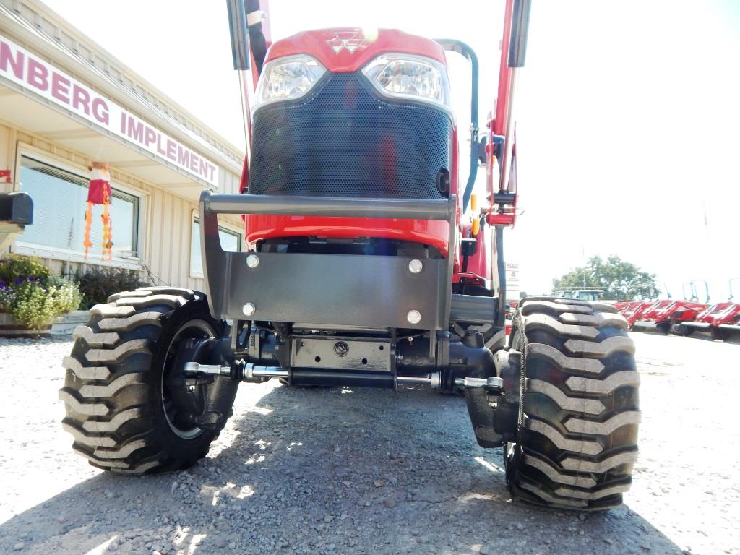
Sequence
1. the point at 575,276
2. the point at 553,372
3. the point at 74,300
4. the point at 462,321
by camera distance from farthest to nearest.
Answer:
the point at 575,276
the point at 74,300
the point at 462,321
the point at 553,372

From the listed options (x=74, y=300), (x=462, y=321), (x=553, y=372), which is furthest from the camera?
(x=74, y=300)

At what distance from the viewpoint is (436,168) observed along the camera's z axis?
2412 millimetres

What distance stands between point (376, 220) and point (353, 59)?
784mm

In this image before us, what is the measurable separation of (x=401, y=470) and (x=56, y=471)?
6.06 ft

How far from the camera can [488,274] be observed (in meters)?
4.10

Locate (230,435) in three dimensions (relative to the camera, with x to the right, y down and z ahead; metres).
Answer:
(-0.95, 1.07, 3.35)

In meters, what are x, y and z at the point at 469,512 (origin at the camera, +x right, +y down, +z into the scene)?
(0.46, 1.09, 2.28)

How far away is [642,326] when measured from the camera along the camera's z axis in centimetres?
2008

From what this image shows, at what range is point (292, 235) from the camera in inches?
94.3

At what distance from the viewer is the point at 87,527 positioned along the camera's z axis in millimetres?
2027

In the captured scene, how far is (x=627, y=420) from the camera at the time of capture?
2.06 m

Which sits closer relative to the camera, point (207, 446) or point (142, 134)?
point (207, 446)

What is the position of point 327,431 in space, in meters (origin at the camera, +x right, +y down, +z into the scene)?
(-0.31, 1.10, 3.53)

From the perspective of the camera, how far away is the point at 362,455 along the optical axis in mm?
3023

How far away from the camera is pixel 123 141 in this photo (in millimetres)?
8477

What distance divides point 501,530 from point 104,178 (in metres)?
9.05

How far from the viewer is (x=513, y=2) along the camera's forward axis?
274 centimetres

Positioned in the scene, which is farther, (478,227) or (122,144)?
(122,144)

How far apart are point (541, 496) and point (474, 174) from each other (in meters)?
2.31

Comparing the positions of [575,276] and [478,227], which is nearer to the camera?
[478,227]

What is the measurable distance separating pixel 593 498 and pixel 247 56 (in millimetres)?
2937

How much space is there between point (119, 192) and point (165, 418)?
8923 millimetres
